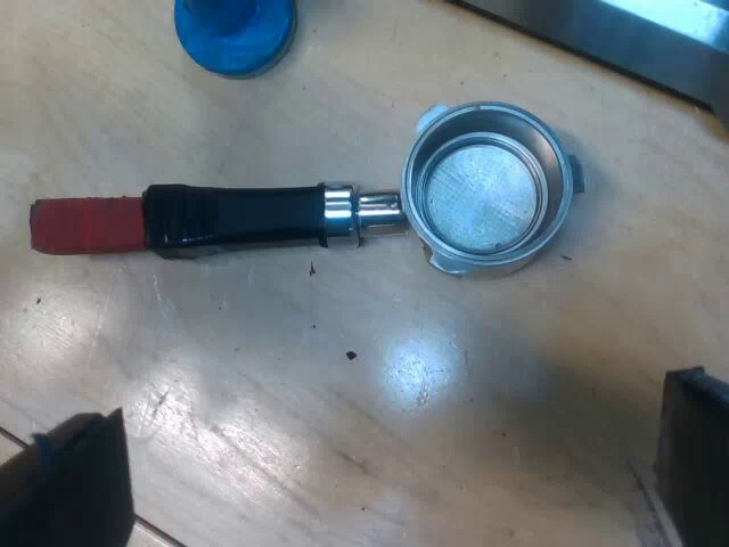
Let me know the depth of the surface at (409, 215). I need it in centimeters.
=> 24.0 centimeters
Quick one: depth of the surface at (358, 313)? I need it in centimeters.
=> 28.3 centimeters
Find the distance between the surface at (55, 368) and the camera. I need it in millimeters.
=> 298 millimeters
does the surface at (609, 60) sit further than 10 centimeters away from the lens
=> yes
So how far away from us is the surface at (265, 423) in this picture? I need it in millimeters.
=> 284 millimeters
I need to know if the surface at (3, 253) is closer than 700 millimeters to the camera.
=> yes
